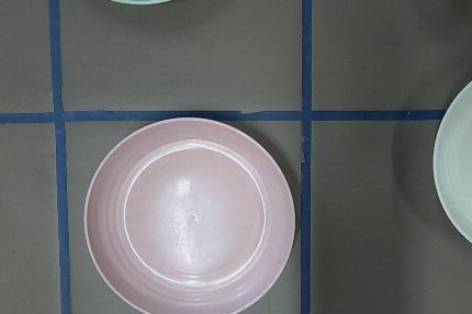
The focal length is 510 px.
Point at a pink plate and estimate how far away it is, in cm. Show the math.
Location: (189, 219)
Endpoints: (86, 241), (292, 200)
Apparent size = sqrt((292 - 86)^2 + (241 - 200)^2) = 210 px
True size: about 20.4 cm
Depth = focal length * true size / apparent size = 510 * 20.4 / 210 = 49.5 cm
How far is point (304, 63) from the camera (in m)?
0.500
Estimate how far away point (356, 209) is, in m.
0.514
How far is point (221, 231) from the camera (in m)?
0.511
